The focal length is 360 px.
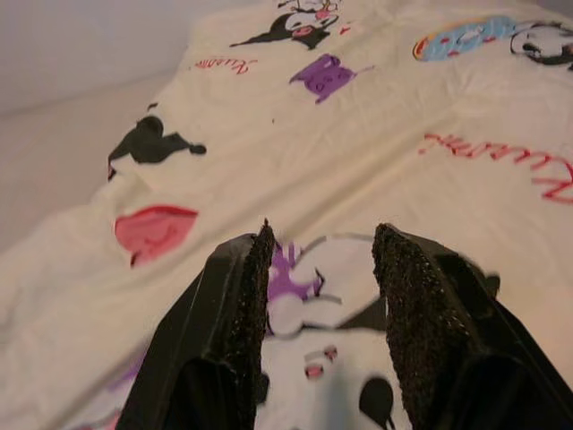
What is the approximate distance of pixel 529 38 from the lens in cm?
42.4

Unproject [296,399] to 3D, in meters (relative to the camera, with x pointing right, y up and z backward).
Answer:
(0.005, -0.097, -0.189)

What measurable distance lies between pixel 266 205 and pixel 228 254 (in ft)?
0.736

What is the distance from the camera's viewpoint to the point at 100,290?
0.891 feet

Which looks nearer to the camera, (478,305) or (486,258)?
(478,305)

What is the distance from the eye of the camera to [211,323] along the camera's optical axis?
0.063 metres

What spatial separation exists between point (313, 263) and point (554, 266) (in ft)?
0.460

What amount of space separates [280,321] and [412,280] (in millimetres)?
148

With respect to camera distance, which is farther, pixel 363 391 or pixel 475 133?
pixel 475 133

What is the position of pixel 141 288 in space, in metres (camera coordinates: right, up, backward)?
(-0.106, -0.056, -0.265)

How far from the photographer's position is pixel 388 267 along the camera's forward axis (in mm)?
103

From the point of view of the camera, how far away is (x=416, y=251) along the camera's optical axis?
8.2cm

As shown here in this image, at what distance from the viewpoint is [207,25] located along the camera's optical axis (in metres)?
0.830

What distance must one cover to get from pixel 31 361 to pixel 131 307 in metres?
0.070

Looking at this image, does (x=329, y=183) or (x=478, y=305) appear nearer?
(x=478, y=305)

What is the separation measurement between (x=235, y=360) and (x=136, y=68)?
3.229 ft

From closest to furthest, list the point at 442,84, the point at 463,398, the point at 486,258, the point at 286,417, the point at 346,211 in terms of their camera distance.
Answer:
the point at 463,398, the point at 286,417, the point at 486,258, the point at 346,211, the point at 442,84

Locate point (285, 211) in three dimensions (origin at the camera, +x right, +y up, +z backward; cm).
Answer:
(-0.1, 0.0, -29.4)

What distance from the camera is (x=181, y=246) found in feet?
0.945

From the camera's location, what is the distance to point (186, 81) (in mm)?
640

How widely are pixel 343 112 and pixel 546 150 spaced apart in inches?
7.83

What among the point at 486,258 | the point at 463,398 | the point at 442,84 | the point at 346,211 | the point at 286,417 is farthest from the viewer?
the point at 442,84

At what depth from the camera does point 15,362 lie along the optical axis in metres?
0.244
